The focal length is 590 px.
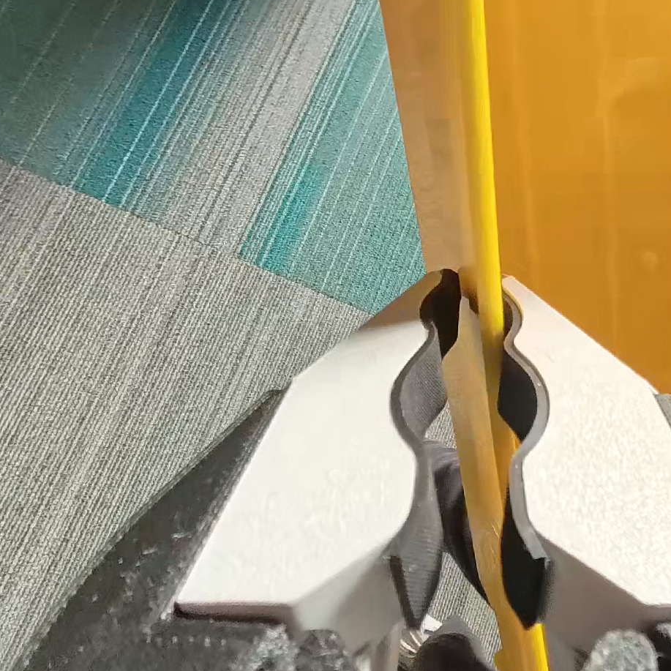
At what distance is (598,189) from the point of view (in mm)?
203

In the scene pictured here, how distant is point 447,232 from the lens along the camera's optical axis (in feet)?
0.431

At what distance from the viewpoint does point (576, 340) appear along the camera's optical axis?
0.100m

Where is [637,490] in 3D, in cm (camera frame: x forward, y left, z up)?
(7.0, -4.0, -2.0)

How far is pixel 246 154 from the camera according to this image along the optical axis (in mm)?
1132

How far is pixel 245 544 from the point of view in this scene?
2.97 inches

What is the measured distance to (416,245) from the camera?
3.784 feet

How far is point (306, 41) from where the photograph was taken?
3.846 ft

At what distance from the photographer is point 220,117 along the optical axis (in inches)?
44.64

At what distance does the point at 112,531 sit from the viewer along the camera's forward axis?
1.033m
